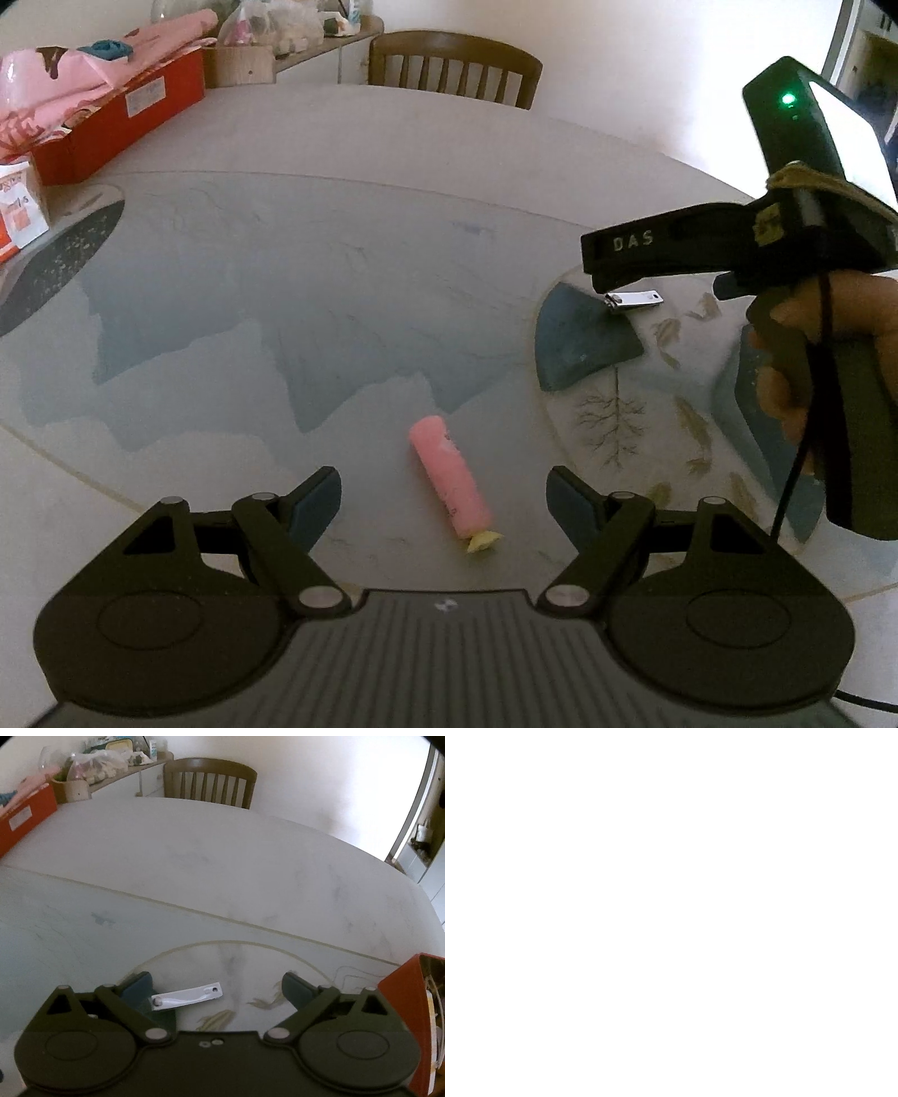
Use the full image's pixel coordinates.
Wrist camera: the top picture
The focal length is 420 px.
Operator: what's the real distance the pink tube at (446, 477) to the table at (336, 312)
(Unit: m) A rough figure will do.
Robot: ~0.11 m.
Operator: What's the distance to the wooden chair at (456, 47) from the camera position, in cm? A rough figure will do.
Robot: ~84 cm.
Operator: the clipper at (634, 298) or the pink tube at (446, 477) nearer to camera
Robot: The pink tube.
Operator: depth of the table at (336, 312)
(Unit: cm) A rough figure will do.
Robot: ~23 cm.
